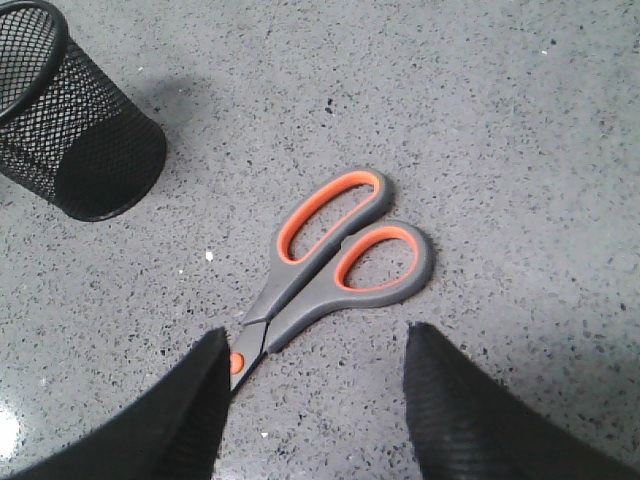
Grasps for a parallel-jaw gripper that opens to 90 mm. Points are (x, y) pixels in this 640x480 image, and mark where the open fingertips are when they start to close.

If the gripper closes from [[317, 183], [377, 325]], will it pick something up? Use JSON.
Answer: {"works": true}

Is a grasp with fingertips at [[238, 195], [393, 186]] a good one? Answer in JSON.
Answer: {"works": false, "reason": "slips"}

